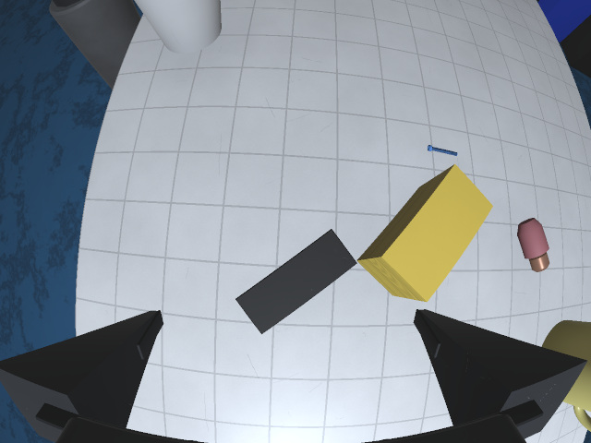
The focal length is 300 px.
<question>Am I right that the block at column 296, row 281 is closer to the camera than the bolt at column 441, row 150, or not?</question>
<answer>Yes.</answer>
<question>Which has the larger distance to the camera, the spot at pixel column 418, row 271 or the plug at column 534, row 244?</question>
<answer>The farther one is the plug at column 534, row 244.</answer>
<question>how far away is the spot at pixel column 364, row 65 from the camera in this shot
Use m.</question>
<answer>Approximately 0.212 metres.</answer>
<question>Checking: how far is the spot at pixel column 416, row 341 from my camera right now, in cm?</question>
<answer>Maybe 18.0 centimetres.</answer>
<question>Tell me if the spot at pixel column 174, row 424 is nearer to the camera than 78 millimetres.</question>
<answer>No.</answer>
